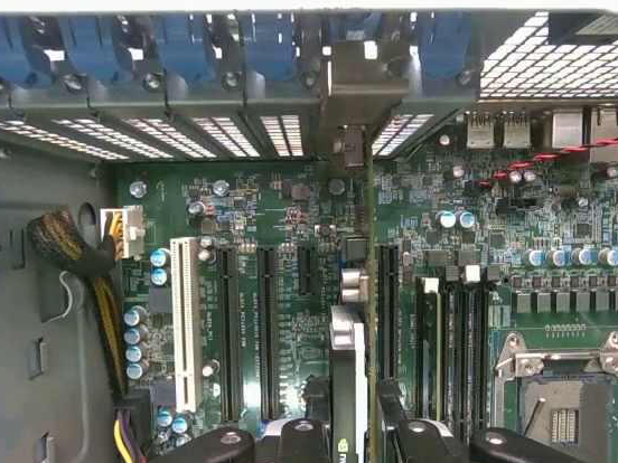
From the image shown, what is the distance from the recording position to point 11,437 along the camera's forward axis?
156 millimetres

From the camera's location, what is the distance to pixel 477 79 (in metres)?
0.117

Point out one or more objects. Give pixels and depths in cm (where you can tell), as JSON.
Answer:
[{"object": "green motherboard", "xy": [496, 253], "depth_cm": 22.5}, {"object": "gpu", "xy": [347, 365]}]

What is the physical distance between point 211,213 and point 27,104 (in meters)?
0.113

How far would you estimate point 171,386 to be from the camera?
0.224 meters

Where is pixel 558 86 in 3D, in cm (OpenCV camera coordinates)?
(9.8, -5.7, 17.0)

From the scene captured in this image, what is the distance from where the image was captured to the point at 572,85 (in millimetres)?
168

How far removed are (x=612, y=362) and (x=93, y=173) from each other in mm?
280

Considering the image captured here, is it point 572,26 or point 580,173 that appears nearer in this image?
point 572,26

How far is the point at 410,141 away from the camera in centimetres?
17.8

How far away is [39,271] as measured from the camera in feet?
0.568

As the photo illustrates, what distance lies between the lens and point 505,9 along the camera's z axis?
0.075 meters

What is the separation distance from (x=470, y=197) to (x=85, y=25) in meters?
0.184

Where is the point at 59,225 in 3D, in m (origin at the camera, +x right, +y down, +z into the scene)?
(-0.089, -0.002, 0.161)

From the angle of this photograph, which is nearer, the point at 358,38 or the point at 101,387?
the point at 358,38

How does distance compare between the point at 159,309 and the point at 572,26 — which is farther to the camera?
the point at 159,309

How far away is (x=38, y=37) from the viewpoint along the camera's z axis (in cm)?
10.9

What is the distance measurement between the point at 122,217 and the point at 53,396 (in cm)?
8.0
